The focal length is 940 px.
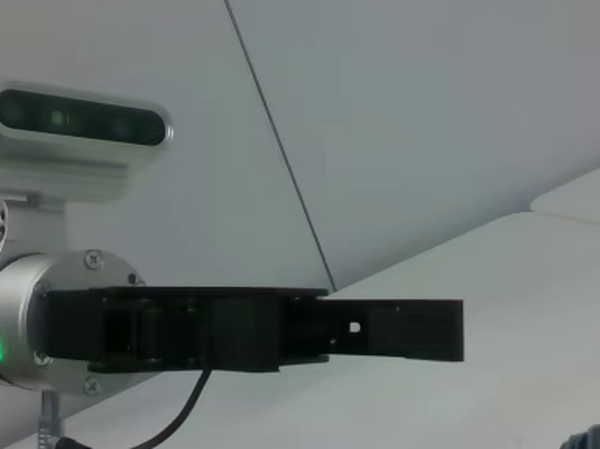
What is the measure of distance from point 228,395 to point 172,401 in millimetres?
56

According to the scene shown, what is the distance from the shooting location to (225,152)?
84.5 cm

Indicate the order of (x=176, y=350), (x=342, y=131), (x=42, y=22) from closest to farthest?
(x=176, y=350), (x=42, y=22), (x=342, y=131)

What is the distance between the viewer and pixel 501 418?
0.57m

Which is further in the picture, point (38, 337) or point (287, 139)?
point (287, 139)

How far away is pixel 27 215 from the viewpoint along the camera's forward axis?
0.41 m

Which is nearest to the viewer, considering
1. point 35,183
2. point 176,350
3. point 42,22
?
point 176,350

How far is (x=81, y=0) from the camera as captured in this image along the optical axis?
30.65 inches

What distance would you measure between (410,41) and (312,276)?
9.32 inches

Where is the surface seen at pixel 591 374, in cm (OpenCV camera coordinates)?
(17.6, 9.1, 58.3)

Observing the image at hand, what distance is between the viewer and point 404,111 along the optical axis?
88.6cm

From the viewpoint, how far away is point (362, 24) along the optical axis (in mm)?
855

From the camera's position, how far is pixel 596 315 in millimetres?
653

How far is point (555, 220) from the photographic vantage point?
858mm

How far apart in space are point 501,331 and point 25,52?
439mm

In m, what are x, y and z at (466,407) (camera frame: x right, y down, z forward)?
(0.104, 0.114, 0.596)

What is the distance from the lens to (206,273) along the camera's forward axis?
866 mm

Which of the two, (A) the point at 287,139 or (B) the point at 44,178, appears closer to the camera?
(B) the point at 44,178

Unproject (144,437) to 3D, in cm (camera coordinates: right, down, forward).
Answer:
(-12.1, 16.5, 72.8)

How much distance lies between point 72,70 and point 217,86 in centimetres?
12.5

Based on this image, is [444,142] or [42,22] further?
[444,142]

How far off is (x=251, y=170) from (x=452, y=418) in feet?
1.13

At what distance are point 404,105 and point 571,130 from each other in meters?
0.18
